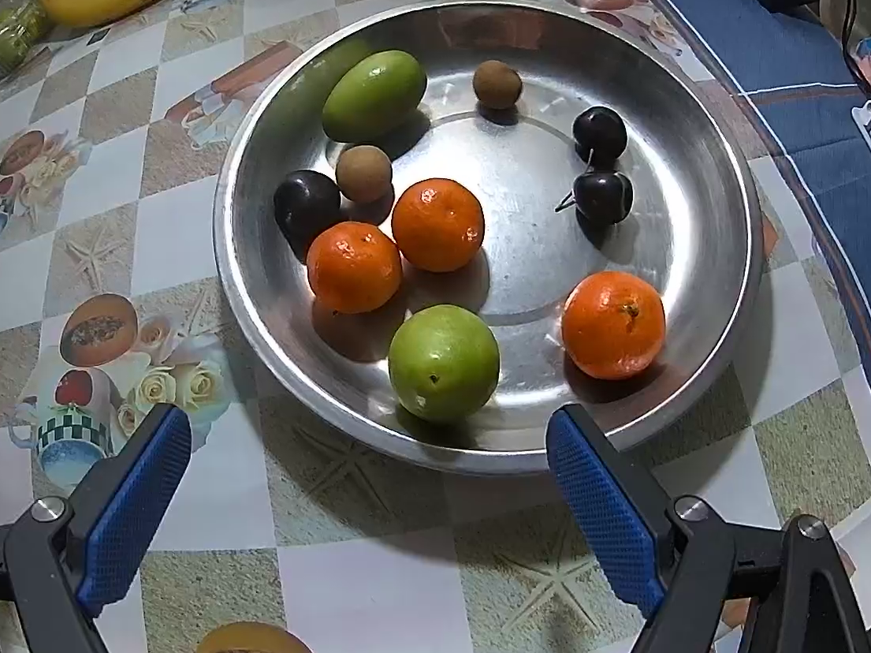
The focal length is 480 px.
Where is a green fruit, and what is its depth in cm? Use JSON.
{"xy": [444, 356], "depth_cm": 13.8}
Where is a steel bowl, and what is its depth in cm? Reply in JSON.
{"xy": [689, 235], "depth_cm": 18.1}
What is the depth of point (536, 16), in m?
0.221
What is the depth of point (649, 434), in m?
0.129
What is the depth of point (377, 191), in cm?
20.9
